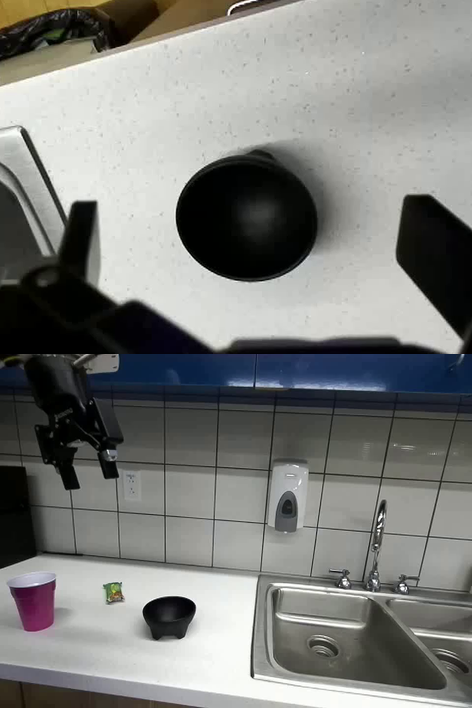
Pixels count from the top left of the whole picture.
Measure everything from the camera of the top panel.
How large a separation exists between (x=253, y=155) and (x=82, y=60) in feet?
0.625

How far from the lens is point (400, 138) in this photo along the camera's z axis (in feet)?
1.723

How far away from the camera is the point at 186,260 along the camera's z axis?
0.598 m

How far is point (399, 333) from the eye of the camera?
60.2 cm

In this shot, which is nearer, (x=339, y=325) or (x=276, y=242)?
(x=276, y=242)

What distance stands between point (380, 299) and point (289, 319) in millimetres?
93

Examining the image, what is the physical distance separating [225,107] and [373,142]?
5.31 inches

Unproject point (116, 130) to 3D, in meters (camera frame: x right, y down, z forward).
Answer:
(-0.118, -0.047, 0.545)

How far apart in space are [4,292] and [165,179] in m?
0.451

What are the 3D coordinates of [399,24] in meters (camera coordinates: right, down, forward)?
(0.131, -0.125, 0.488)

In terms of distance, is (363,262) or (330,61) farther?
(363,262)

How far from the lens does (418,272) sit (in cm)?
16.2

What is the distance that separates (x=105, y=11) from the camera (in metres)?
1.028

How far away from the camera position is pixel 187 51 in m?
0.510

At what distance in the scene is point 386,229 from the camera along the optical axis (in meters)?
0.561

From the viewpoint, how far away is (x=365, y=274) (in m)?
0.582

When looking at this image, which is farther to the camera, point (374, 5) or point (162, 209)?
point (162, 209)

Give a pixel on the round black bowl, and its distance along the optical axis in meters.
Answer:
(246, 220), 0.552 meters
